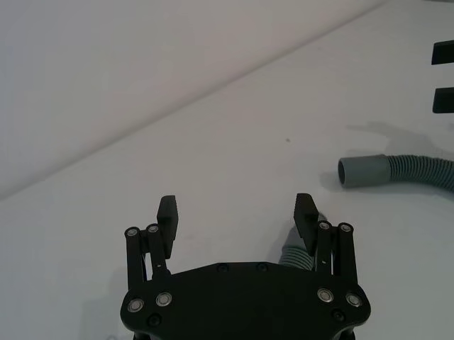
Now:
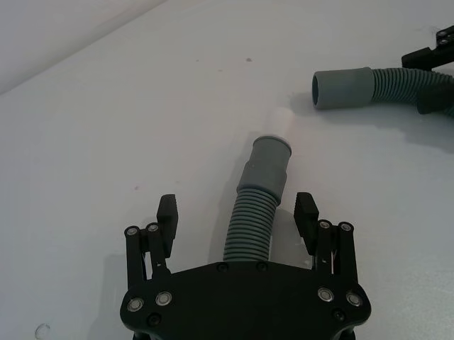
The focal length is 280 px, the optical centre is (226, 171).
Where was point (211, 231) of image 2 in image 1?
hidden
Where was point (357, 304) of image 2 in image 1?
on the gripper
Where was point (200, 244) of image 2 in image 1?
hidden
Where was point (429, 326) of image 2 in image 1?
out of view
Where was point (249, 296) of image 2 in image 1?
on the gripper
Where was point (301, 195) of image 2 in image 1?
on the gripper
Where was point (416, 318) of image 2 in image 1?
out of view
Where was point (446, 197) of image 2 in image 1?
out of view
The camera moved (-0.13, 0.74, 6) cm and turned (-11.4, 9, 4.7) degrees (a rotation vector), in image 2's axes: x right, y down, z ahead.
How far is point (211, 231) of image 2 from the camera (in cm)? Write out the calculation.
Same point in image 1: hidden, so can't triangulate
Estimated depth ≈ 16.9 cm
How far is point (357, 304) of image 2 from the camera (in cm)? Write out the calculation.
Same point in image 1: it moves with the camera, so can't triangulate
Estimated depth ≈ 9.2 cm
